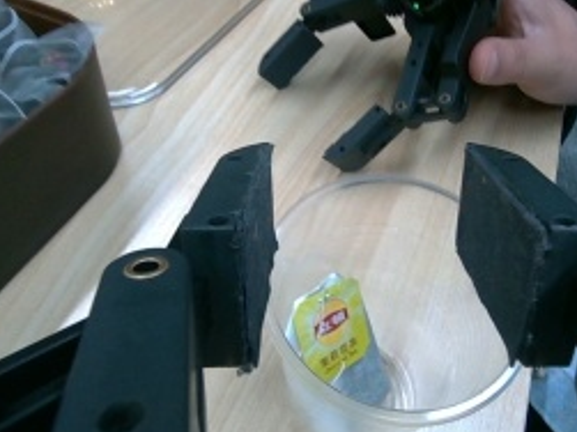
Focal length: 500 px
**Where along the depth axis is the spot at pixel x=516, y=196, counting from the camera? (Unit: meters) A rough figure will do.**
0.09

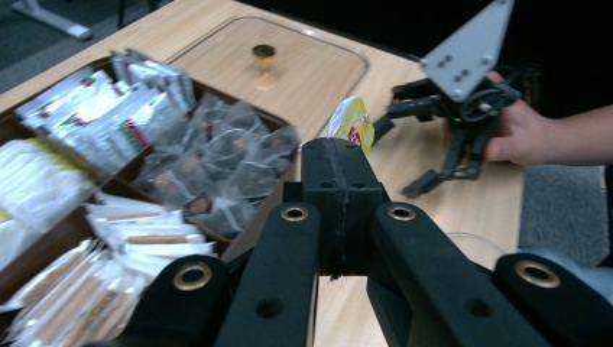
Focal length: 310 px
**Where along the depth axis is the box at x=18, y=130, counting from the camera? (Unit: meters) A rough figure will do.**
0.29

